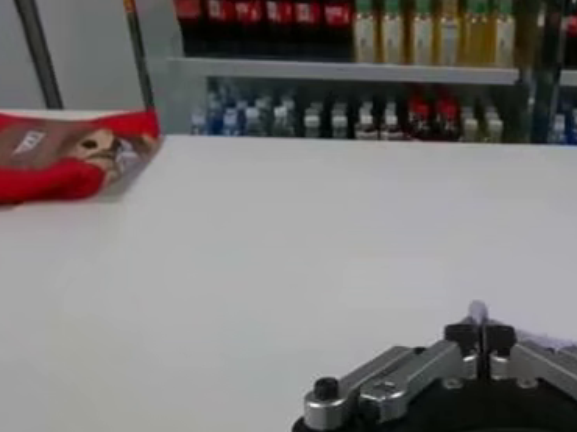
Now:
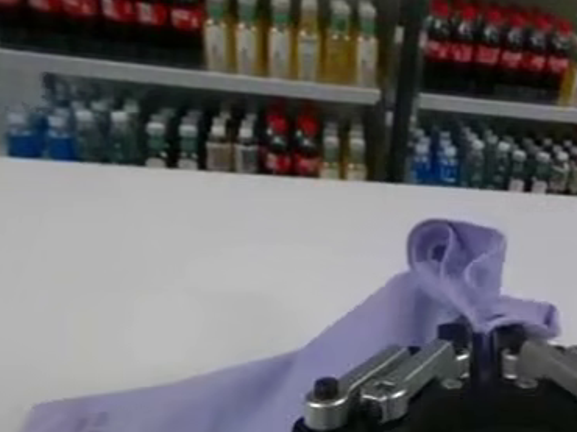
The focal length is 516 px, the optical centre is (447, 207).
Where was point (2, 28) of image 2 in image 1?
[187, 39]
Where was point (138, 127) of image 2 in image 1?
[294, 121]
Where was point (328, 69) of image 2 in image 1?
[467, 52]
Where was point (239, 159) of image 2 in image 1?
hidden
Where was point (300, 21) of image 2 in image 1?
[441, 7]
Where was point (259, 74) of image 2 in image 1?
[403, 62]
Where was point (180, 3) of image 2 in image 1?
[333, 1]
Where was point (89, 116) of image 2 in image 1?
[256, 113]
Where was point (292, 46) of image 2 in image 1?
[433, 32]
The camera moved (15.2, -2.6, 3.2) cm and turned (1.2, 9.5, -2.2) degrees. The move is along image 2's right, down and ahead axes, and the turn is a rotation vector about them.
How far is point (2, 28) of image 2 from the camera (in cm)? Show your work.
In image 1: (187, 39)
Lens distortion: too large to triangulate
Depth by eye ~ 114.2 cm
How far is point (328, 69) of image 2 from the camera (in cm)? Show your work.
In image 1: (467, 52)
Lens distortion: small
Corrected for the turn = (467, 52) rotated by (-1.2, -9.5, 2.2) degrees = (387, 62)
Parallax in x = 387 - 328 = 59 px
Pixels from centre = 387 - 447 = -60 px
Depth = (focal length * move right - pixels from centre * move ahead) / parallax = (516 * 15.2 - (-60) * 3.2) / 59 = (7843.2 - (-192)) / 59 = 8035.2 / 59 = 136.2 cm
